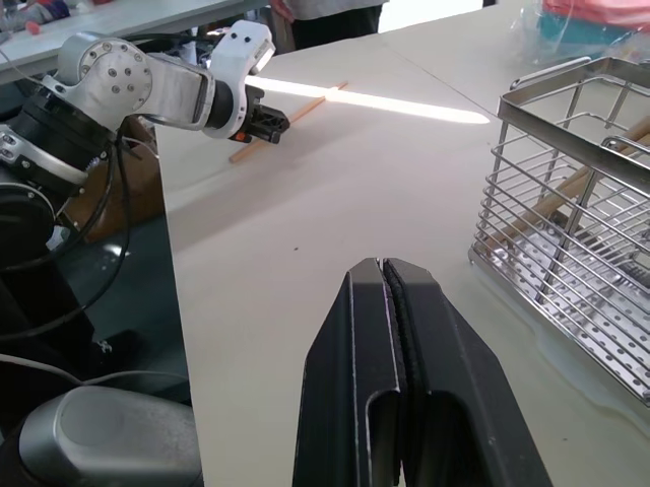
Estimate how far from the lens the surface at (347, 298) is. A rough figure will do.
The distance from the camera to the surface at (347, 298) is 7 cm.

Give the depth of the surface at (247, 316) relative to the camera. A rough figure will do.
From where the picture was taken, the surface at (247, 316) is about 31 cm away.

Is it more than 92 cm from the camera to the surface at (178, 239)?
No.

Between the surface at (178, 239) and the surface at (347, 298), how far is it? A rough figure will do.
The surface at (347, 298) and the surface at (178, 239) sit about 33 cm from each other.

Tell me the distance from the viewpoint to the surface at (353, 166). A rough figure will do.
The camera is separated from the surface at (353, 166) by 44 cm.

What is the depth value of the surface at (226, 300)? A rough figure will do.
In camera coordinates, the surface at (226, 300) has a depth of 32 cm.

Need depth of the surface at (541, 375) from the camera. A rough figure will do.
The surface at (541, 375) appears at a camera distance of 25 cm.

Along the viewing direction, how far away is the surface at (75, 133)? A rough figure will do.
The scene depth at the surface at (75, 133) is 30 cm.

